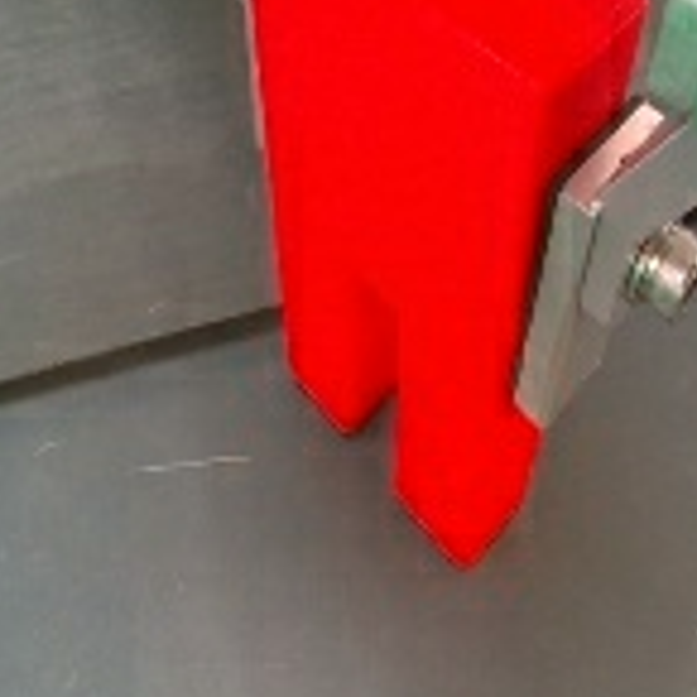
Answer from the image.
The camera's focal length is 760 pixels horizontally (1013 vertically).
Question: Report the depth value at the spot at (511,497). Use a full sentence.
Answer: Seen from the camera, the spot at (511,497) lies at a depth of 17.2 centimeters.

Question: does the spot at (247,170) sit further than 10 centimeters away from the lens
True or false?
Answer: True.

Question: Need the farther of the spot at (584,180) and the spot at (194,641) from the camera. Use a full sentence.
Answer: For the spot at (584,180) versus the spot at (194,641), the deeper object is the spot at (194,641).

